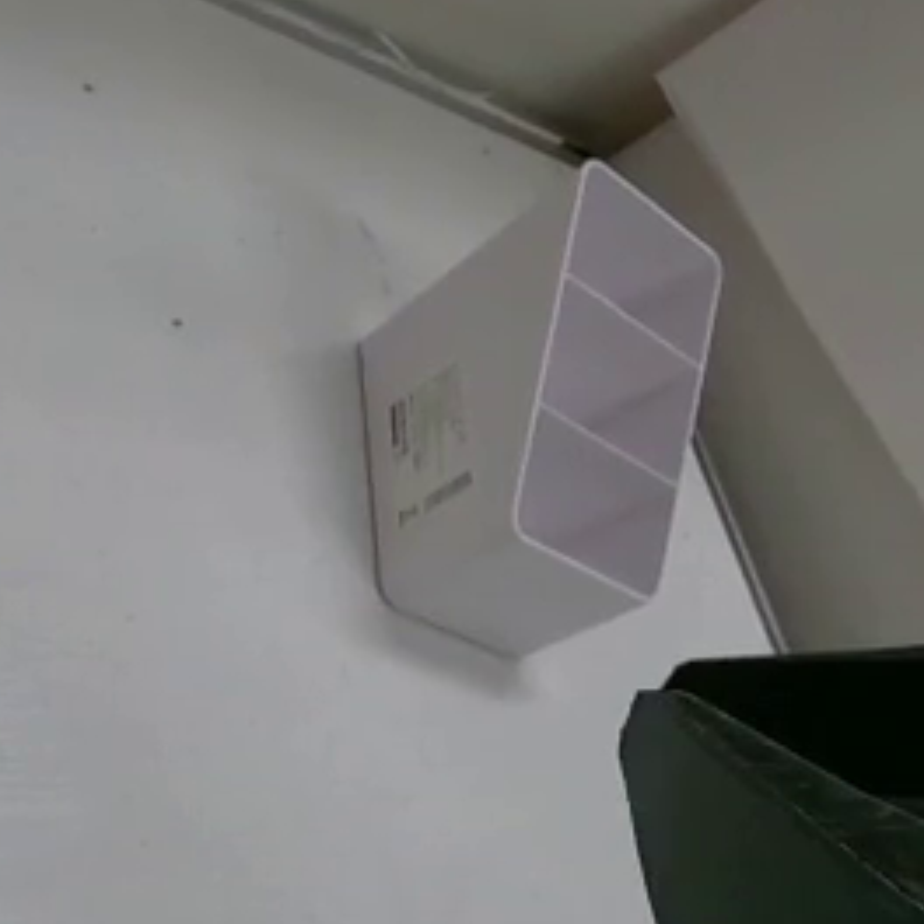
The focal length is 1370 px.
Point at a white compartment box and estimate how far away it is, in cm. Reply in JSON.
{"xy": [533, 390], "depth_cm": 52.3}
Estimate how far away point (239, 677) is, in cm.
48.3
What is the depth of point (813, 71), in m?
0.83
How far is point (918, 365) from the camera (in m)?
0.78
